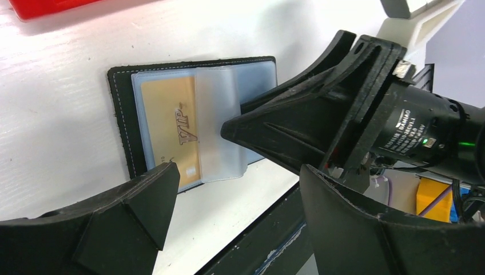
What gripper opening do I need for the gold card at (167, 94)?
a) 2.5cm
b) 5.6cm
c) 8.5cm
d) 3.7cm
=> d) 3.7cm
